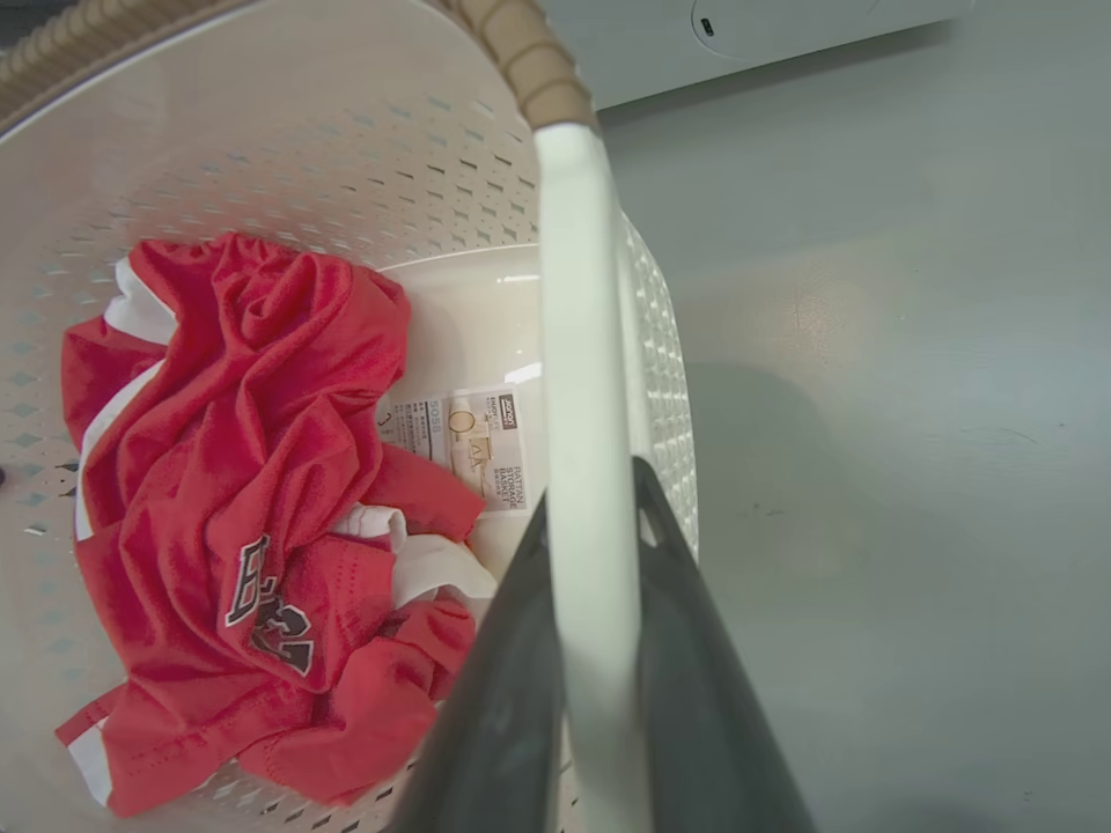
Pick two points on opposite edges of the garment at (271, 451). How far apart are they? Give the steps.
Actual span ≈ 19.9 cm
Edge pixels: (268, 777), (274, 244)
Apparent span = √((274 − 268)² + (777 − 244)²) = 533 px
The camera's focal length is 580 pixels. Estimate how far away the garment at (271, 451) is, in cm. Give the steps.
Depth = focal length × actual span / apparent span = 580 × 19.9 / 533 = 21.7 cm
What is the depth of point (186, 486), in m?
0.202
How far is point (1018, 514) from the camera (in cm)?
22.9
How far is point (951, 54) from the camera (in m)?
0.233
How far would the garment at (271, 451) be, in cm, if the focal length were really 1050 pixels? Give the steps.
Depth = focal length × actual span / apparent span = 1050 × 19.9 / 533 = 39.2 cm
